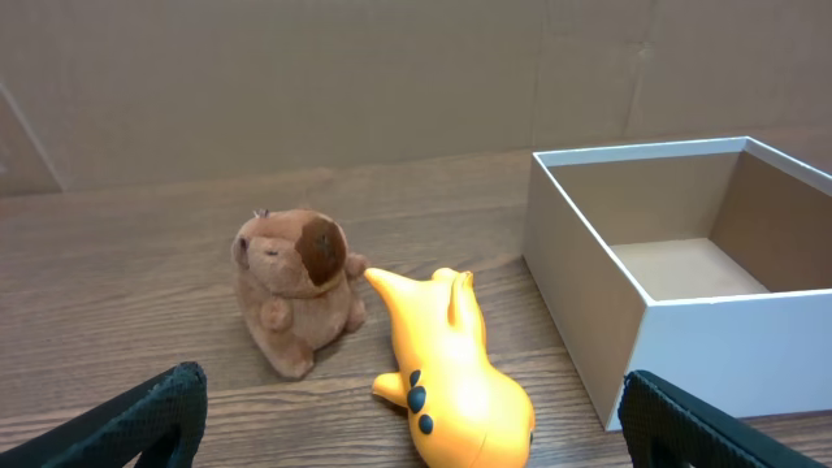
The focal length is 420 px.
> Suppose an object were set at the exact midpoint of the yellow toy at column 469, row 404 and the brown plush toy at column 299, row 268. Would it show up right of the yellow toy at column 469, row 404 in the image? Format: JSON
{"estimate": "no"}
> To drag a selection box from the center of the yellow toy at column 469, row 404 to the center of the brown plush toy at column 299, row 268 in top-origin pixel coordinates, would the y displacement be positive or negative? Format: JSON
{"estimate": "negative"}
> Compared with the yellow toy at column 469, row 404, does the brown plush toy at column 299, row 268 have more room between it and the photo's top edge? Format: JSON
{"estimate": "no"}
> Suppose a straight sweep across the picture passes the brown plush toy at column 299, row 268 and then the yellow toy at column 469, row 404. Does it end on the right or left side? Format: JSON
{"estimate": "right"}
